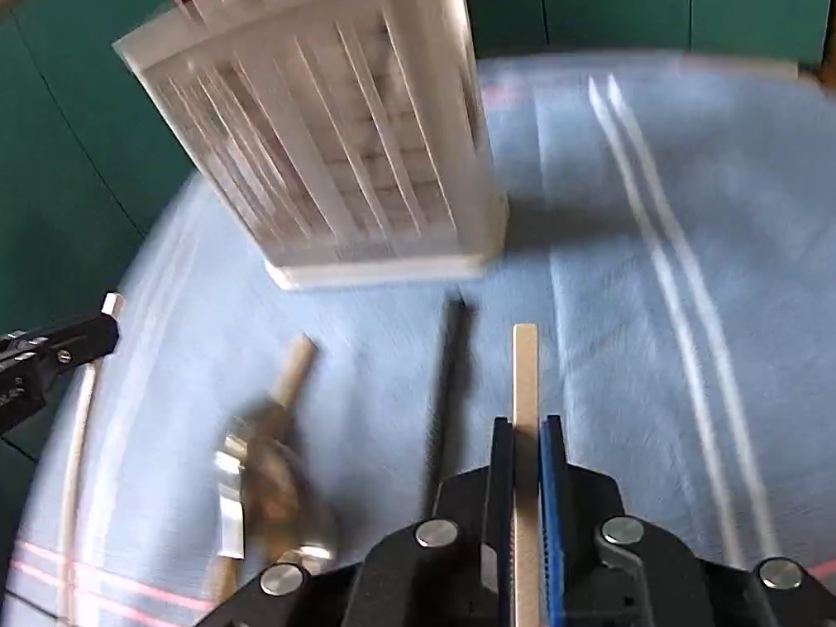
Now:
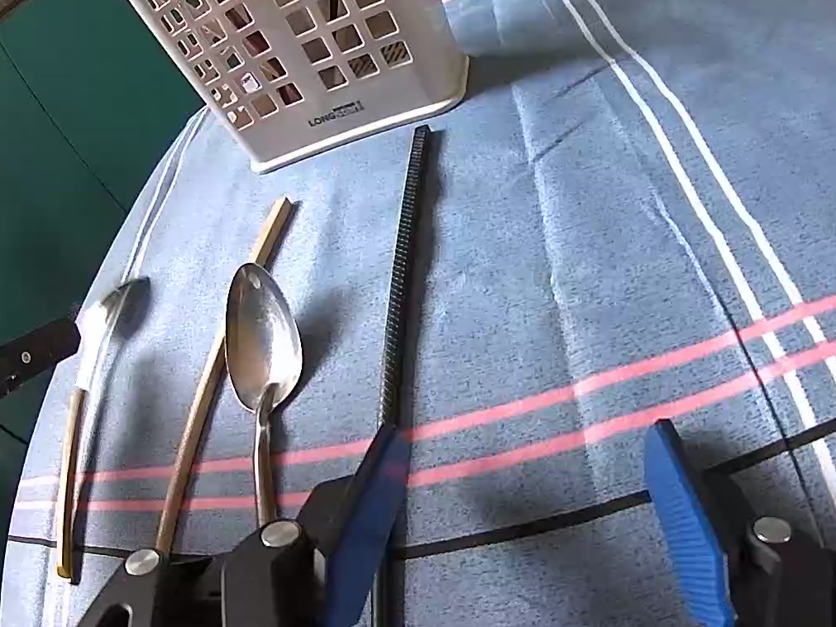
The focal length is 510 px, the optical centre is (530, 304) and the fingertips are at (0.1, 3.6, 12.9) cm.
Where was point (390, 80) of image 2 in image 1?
[427, 239]
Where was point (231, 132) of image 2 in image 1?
[250, 237]
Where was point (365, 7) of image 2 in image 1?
[406, 153]
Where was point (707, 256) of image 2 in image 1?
[709, 519]
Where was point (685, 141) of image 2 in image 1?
[713, 377]
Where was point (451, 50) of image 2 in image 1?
[491, 196]
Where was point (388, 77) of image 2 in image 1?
[425, 235]
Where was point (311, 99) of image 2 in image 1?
[341, 237]
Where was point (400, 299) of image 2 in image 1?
[427, 510]
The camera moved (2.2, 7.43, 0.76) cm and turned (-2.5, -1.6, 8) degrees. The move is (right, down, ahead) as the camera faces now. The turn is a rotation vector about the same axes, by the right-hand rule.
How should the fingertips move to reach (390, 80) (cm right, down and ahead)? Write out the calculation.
Same point in image 1: (427, 239)
Lens distortion: too large to triangulate
Depth ≈ 22.6 cm
Right of the camera ≈ -6.8 cm
Down from the camera ≈ -11.0 cm
Offset = (right, down, depth) - fingertips = (-6.8, -11.0, 22.6) - (0.1, 3.6, 12.9) = (-6.9, -14.6, 9.7) cm
If I closed now, would that point be between the fingertips? no
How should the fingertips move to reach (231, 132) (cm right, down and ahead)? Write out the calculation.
Same point in image 1: (250, 237)
Lens distortion: too large to triangulate
Depth ≈ 23.9 cm
Right of the camera ≈ -16.8 cm
Down from the camera ≈ -9.7 cm
Offset = (right, down, depth) - fingertips = (-16.8, -9.7, 23.9) - (0.1, 3.6, 12.9) = (-16.9, -13.3, 11.0) cm
If I closed now, would that point be between the fingertips? no
